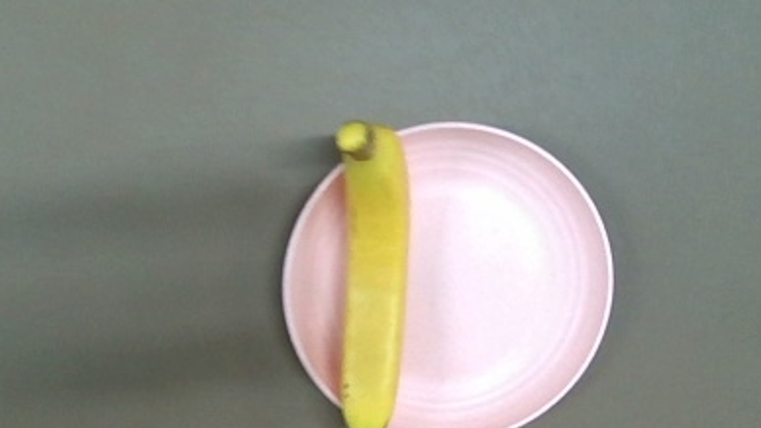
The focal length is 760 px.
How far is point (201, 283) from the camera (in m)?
0.49
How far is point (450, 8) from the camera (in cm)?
45.1
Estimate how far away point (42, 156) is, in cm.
47.2
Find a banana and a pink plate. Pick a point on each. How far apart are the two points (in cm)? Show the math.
Banana: at (375, 169), depth ≈ 40.5 cm
Pink plate: at (510, 260), depth ≈ 47.2 cm
Gap in the image plane ≈ 9.9 cm
Depth gap = 47.2 - 40.5 = 6.7 cm
Straight-line distance = sqrt(gap in the image plane^2 + depth gap^2) = sqrt(9.9^2 + 6.7^2) = 12.0 cm
